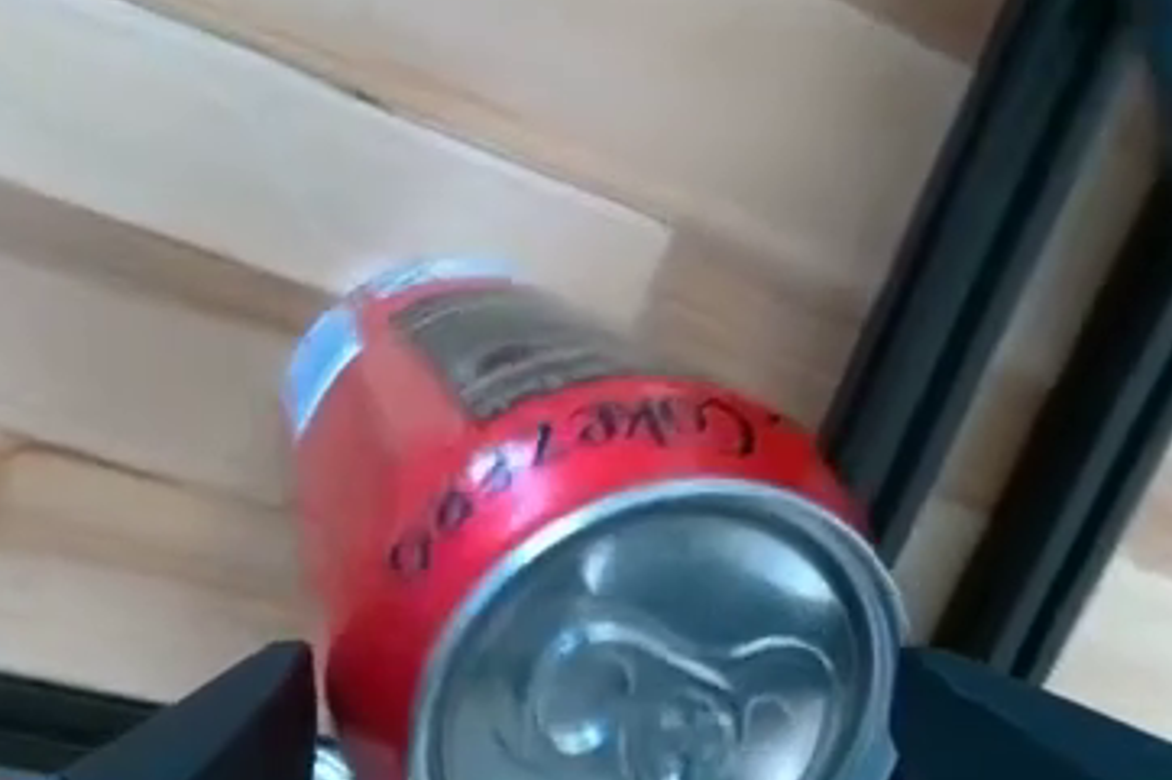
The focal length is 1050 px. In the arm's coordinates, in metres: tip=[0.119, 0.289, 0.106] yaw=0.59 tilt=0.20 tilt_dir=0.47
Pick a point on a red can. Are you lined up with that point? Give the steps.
Red can: at (594, 652)
Spot straight below the gripper: (632, 687)
Gap right in the picture ≈ -0.005 m
Gap up in the picture ≈ 0.007 m
Picture right, in the arm's axes = (cos(yaw), sin(yaw)) = (cos(0.59), sin(0.59)) = (0.831, 0.556)
Picture up, in the arm's axes = (-sin(yaw), cos(yaw)) = (-0.556, 0.831)
Move = gap right × picture right + gap up × picture up = -0.005 × (0.831, 0.556) + 0.007 × (-0.556, 0.831) = (-0.008, 0.003) m
Target = tip + move = (0.119, 0.289) + (-0.008, 0.003) = (0.111, 0.292) m
Distance to move = √((-0.008)² + 0.003²) = 0.009 m
Lined up (within 0.02 m)? 0.009 < 0.02, so yes
